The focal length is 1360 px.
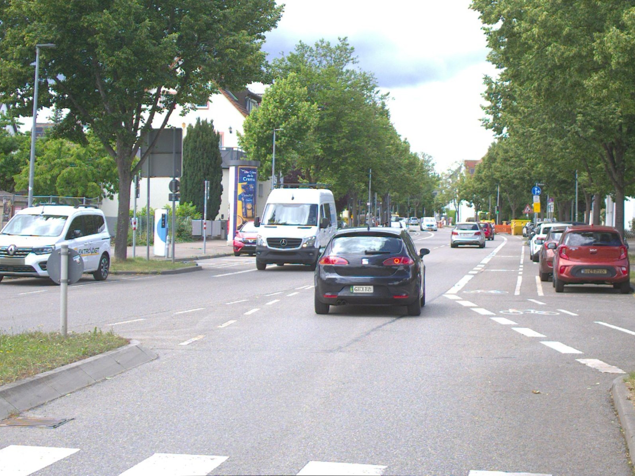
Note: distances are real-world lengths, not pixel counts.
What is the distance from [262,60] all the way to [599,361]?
929 inches

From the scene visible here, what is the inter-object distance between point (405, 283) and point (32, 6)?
18703mm

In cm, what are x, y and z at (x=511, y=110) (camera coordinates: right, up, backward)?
(751, 492, -5288)

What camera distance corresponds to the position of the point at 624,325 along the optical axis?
20.2m

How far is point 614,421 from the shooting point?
34.5ft

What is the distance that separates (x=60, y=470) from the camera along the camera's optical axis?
817 centimetres

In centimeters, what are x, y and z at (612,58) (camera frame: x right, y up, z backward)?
(635, 384, -2933)

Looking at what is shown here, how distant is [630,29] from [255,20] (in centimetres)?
1338

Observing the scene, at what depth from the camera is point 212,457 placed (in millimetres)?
8804

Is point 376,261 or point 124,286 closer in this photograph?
point 376,261

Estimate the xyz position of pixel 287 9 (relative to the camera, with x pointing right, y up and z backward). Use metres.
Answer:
(-0.84, 6.53, -39.02)

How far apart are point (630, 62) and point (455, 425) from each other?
64.8 feet

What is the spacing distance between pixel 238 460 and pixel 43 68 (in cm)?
3049

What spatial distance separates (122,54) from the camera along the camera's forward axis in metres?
35.9

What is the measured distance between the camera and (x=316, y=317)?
70.5 ft

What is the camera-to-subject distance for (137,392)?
38.9ft

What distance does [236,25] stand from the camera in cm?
3794

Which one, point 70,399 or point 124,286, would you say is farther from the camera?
point 124,286

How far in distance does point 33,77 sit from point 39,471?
30488mm

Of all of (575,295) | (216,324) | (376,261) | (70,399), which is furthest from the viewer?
(575,295)

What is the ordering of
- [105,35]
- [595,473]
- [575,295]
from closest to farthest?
[595,473]
[575,295]
[105,35]

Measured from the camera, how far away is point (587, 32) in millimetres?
30217

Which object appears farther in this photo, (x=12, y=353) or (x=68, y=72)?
(x=68, y=72)
